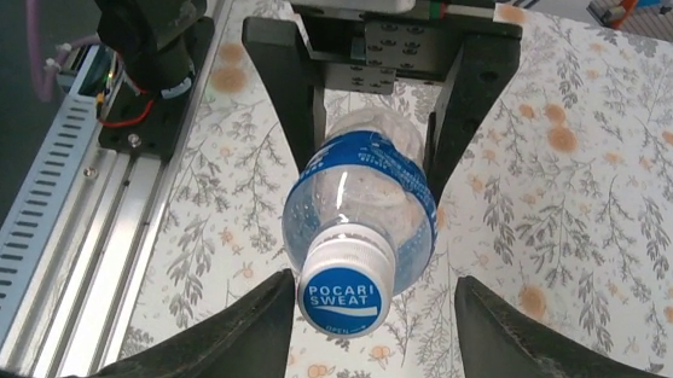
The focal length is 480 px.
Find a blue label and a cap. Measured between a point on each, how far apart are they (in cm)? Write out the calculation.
Blue label: pixel (343, 302), depth ≈ 14.7 cm
Cap: pixel (348, 269), depth ≈ 14.2 cm
Offset in the image plane ≈ 1.1 cm
Depth offset = 14.7 - 14.2 = 0.5 cm
Total distance = √(offset in the image plane² + depth offset²) = √(1.1² + 0.5²) = 1.2 cm
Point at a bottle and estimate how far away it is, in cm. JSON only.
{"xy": [359, 211], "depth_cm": 17.2}
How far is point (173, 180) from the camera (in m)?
0.470
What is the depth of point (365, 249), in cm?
15.0
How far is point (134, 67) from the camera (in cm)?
45.5
